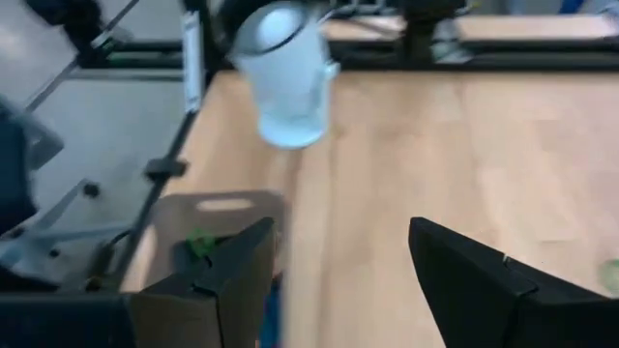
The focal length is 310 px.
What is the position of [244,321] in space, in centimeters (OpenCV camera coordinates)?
(-1.6, 3.4, 7.4)

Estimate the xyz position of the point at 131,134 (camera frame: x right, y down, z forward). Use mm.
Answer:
(-941, -216, 1632)

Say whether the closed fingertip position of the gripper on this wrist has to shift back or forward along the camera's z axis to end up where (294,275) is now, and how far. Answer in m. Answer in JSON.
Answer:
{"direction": "forward", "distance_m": 0.235}

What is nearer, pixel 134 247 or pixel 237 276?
pixel 237 276

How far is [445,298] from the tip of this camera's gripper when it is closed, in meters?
0.04

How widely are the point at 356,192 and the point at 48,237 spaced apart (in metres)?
1.33

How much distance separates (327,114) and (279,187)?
126mm

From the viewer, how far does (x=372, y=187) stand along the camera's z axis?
1.334ft

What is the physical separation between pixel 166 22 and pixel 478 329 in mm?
2664

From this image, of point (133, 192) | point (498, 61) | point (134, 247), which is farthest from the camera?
point (133, 192)

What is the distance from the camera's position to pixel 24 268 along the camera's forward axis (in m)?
1.15

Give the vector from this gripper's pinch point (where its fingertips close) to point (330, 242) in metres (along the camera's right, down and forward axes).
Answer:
(0.012, 0.058, 0.256)

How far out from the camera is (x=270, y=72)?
0.34 metres

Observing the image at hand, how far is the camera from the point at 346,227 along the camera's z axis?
0.37 m

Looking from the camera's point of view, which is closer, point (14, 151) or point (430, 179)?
point (430, 179)

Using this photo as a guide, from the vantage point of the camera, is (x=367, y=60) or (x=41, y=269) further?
(x=41, y=269)

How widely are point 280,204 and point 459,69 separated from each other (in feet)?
1.35

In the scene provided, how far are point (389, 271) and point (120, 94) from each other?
2.01 meters

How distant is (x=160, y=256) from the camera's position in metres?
0.33

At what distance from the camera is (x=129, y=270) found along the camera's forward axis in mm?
361

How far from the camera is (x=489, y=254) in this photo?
7.6 cm

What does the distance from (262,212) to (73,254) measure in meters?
1.32

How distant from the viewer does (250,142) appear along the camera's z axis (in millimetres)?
466

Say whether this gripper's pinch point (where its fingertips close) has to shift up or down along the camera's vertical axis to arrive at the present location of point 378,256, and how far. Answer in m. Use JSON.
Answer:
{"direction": "down", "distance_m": 0.071}

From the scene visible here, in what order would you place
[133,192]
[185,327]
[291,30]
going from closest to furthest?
1. [185,327]
2. [291,30]
3. [133,192]

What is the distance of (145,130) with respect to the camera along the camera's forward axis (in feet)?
5.40

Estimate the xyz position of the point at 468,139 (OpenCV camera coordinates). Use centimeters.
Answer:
(22.3, -5.2, 44.3)
